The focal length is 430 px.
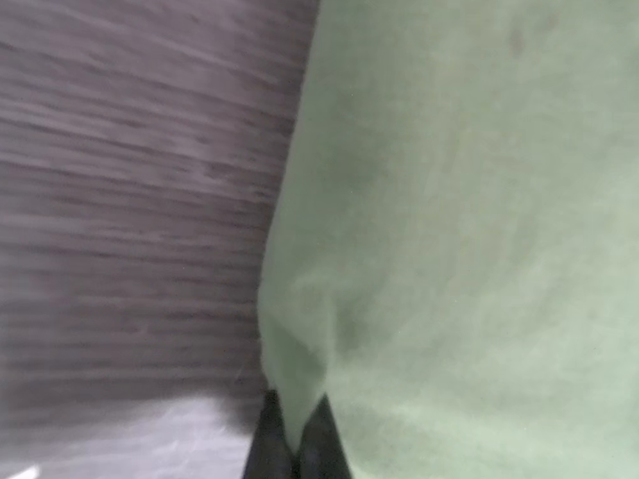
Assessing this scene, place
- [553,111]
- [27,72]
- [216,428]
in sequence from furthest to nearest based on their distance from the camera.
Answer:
[216,428] > [553,111] > [27,72]

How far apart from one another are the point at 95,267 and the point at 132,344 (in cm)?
1.8

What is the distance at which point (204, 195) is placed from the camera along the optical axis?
0.084 m

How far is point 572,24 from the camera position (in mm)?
77

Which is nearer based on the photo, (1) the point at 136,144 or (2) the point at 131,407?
(1) the point at 136,144

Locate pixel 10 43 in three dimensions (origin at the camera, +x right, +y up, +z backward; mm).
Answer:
(-48, 28, -60)

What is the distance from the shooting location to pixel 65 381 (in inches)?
3.40

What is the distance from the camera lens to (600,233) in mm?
94

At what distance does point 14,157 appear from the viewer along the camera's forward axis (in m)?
0.066

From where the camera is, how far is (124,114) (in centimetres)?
7.1

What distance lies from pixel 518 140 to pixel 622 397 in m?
0.074

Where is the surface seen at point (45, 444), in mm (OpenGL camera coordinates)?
(-57, -39, -90)

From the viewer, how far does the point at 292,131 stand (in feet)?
0.282

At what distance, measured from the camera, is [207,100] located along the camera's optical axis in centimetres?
7.6

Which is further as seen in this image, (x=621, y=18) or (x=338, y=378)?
(x=338, y=378)

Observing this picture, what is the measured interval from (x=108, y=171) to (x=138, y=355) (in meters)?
0.038

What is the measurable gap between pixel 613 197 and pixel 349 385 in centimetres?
6.8

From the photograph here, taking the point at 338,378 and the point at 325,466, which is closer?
the point at 325,466

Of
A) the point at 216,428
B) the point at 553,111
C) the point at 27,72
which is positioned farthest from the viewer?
the point at 216,428

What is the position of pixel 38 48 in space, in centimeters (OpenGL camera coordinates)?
(-4.5, 2.8, -6.1)

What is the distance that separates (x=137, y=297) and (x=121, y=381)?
0.018 meters

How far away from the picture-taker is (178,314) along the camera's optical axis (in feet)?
0.301
